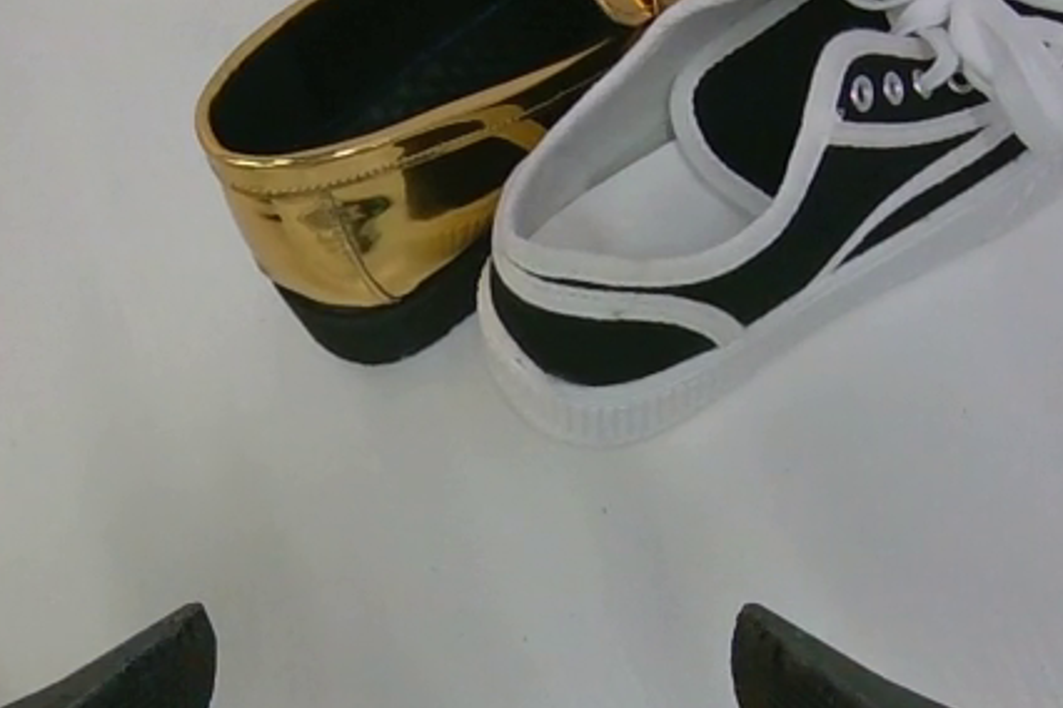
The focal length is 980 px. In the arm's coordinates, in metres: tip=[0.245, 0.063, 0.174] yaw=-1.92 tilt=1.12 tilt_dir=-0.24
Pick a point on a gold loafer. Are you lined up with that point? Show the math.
Gold loafer: at (437, 113)
Where the gripper would land if lowered vertically: (596, 684)
Error right in the picture ≈ -0.026 m
Error up in the picture ≈ 0.146 m
Picture right, in the arm's axes = (cos(yaw), sin(yaw)) = (cos(-1.92), sin(-1.92)) = (-0.342, -0.940)
Picture up, in the arm's axes = (-sin(yaw), cos(yaw)) = (0.940, -0.342)
Move = error right * picture right + error up * picture up = -0.026 * (-0.342, -0.940) + 0.146 * (0.940, -0.342) = (0.146, -0.025) m
Target = tip + move = (0.245, 0.063) + (0.146, -0.025) = (0.391, 0.038) m
Distance to move = sqrt(0.146^2 + (-0.025)^2) = 0.148 m
Lined up (within 0.02 m)? 0.148 >= 0.02, so no
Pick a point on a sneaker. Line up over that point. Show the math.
Sneaker: at (859, 108)
Where the gripper would land if lowered vertically: (596, 684)
Error right in the picture ≈ 0.083 m
Error up in the picture ≈ 0.139 m
Picture right, in the arm's axes = (cos(yaw), sin(yaw)) = (cos(-1.92), sin(-1.92)) = (-0.342, -0.940)
Picture up, in the arm's axes = (-sin(yaw), cos(yaw)) = (0.940, -0.342)
Move = error right * picture right + error up * picture up = 0.083 * (-0.342, -0.940) + 0.139 * (0.940, -0.342) = (0.102, -0.126) m
Target = tip + move = (0.245, 0.063) + (0.102, -0.126) = (0.347, -0.063) m
Distance to move = sqrt(0.102^2 + (-0.126)^2) = 0.162 m
Lined up before the move (within 0.02 m)? 0.162 >= 0.02, so no
